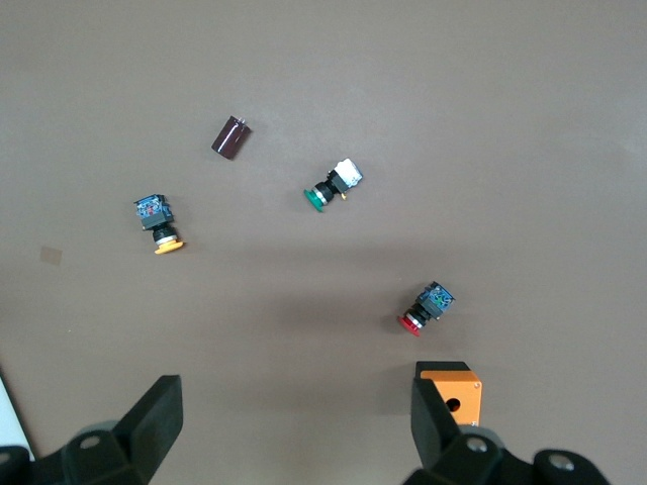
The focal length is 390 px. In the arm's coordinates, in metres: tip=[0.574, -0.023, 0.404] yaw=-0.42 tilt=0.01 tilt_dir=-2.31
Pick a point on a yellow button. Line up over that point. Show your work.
Yellow button: at (158, 223)
Spot straight below the gripper: (316, 251)
Error right in the image ≈ -0.214 m
Error up in the image ≈ 0.045 m
Image right, in the arm's axes = (cos(yaw), sin(yaw)) = (cos(-0.42), sin(-0.42)) = (0.913, -0.408)
Image up, in the arm's axes = (-sin(yaw), cos(yaw)) = (0.408, 0.913)
Move = error right * image right + error up * image up = -0.214 * (0.913, -0.408) + 0.045 * (0.408, 0.913) = (-0.177, 0.128) m
Target = tip + move = (0.574, -0.023) + (-0.177, 0.128) = (0.397, 0.105) m
Distance to move = sqrt((-0.177)^2 + 0.128^2) = 0.218 m
Lined up to begin with (within 0.02 m)? 0.218 >= 0.02, so no
